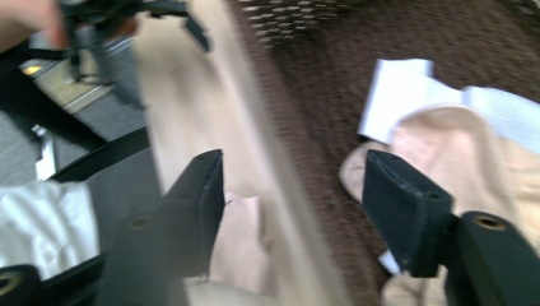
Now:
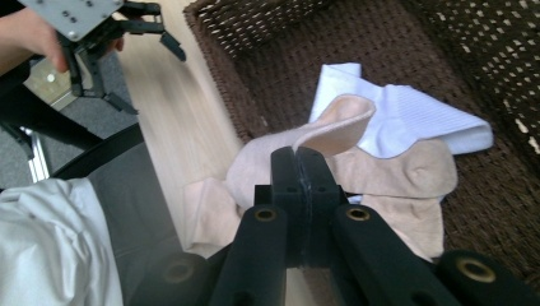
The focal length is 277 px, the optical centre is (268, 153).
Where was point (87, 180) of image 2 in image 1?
[84, 185]
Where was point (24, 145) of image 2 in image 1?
[35, 146]
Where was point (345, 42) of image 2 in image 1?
[409, 35]
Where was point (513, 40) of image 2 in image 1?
out of view
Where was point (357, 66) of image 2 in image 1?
[427, 64]
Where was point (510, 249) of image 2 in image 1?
out of view
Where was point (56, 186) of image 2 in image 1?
[45, 189]
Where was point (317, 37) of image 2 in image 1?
[372, 29]
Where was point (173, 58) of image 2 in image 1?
[194, 49]
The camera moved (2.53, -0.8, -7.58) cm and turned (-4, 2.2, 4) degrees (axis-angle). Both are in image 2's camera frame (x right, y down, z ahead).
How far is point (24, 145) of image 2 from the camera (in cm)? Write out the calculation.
Match in image 1: (35, 146)
Lens distortion: small
Corrected for the turn = (35, 146) rotated by (4, -2.2, -4) degrees = (15, 143)
Parallax in x = 15 - 24 = -9 px, too small to triangulate
Estimated depth ≈ 126.9 cm
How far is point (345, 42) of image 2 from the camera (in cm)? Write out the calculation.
Match in image 1: (409, 35)
Lens distortion: small
Corrected for the turn = (409, 35) rotated by (4, -2.2, -4) degrees = (391, 4)
Parallax in x = 391 - 345 = 46 px
Pixels from centre = 391 - 268 = 123 px
Depth = (focal length · move right - pixels from centre · move ahead) / parallax = (277 · 2.53 - 123 · (-7.58)) / 46 = (700.81 - (-932.34)) / 46 = 1633.15 / 46 = 35.5 cm
